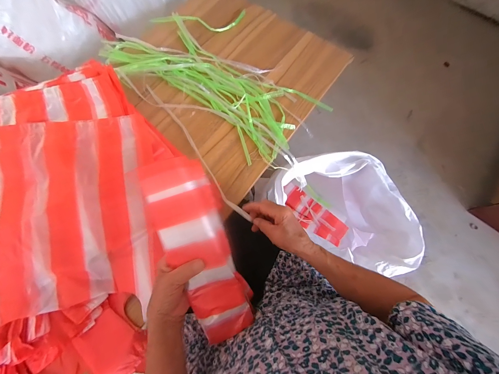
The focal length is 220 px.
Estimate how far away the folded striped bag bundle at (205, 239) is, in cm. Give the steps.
Edge pixels: (165, 159), (231, 337)
Real size ≈ 29.4 cm
Size in the image = √((231 − 165)² + (337 − 159)²) = 190 px
Depth = focal length × real size / size in the image = 220 × 29.4 / 190 = 34.0 cm
